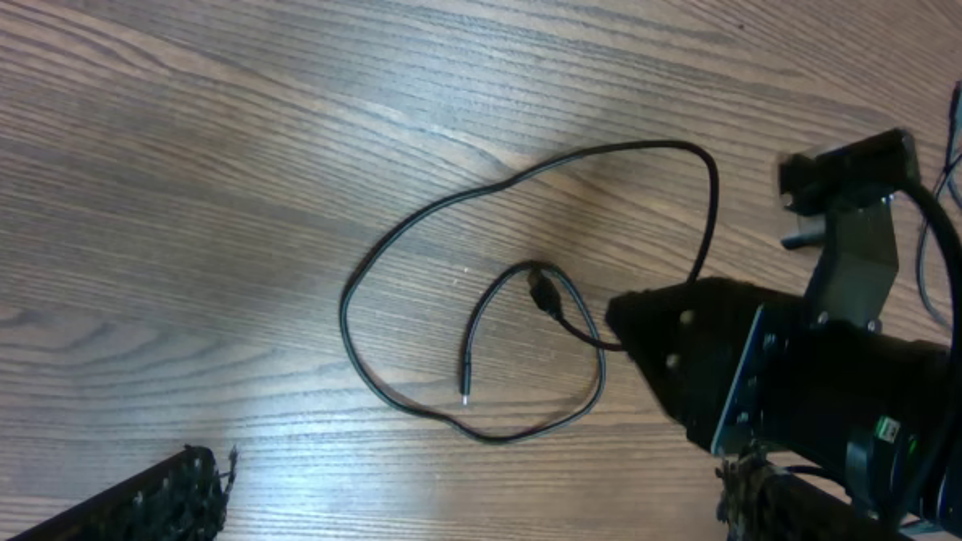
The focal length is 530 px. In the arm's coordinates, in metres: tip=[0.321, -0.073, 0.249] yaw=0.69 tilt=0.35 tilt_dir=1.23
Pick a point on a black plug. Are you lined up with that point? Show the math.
Black plug: pixel (546, 297)
Going straight down, the gripper lands at: (357, 236)
Error right in the image ≈ 0.130 m
Error up in the image ≈ -0.048 m
Image right, in the arm's axes = (cos(yaw), sin(yaw)) = (cos(0.69), sin(0.69)) = (0.771, 0.637)
Image up, in the arm's axes = (-sin(yaw), cos(yaw)) = (-0.637, 0.771)
Move = error right · image right + error up · image up = 0.130 · (0.771, 0.637) + (-0.048) · (-0.637, 0.771) = (0.131, 0.046) m
New position = tip + move = (0.321, -0.073) + (0.131, 0.046) = (0.452, -0.027) m
Length of the move = √(0.131² + 0.046²) = 0.139 m
Lined up (within 0.02 m)? 0.139 ≥ 0.02, so no
